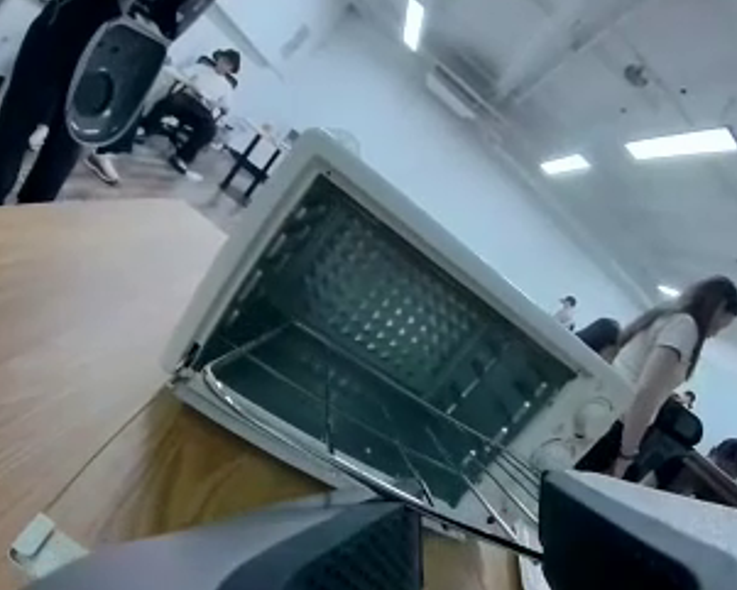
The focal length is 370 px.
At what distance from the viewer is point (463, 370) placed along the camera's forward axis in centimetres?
55.4

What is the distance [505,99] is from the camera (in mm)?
4465

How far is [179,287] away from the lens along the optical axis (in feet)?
1.638

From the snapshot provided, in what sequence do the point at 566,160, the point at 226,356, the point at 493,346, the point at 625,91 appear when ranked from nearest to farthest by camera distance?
the point at 226,356, the point at 493,346, the point at 625,91, the point at 566,160

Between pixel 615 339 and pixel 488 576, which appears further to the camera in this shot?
pixel 615 339

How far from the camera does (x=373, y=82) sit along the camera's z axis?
16.042ft

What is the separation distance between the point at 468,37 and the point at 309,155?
191.10 inches

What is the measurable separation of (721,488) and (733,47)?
9.930 ft

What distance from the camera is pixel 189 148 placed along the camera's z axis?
11.994 feet

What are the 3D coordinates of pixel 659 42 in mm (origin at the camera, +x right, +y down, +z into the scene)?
(2199, -2115, 2019)

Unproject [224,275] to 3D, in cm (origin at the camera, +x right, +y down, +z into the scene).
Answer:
(-11.6, -1.5, 30.6)

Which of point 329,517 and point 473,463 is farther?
point 473,463

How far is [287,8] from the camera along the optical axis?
3848 mm

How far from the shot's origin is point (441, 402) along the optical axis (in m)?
0.558

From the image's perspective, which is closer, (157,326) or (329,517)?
(329,517)

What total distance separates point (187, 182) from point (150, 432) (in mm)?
3661

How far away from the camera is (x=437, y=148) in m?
4.992

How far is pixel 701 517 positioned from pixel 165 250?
0.632 m

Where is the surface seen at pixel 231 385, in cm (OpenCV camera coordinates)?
(-13.9, 8.9, 37.8)

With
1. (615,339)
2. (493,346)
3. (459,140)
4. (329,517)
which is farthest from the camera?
(459,140)

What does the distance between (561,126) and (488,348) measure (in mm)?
4737

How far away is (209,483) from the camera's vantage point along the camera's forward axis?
0.934 ft

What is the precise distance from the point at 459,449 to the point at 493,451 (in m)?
0.067
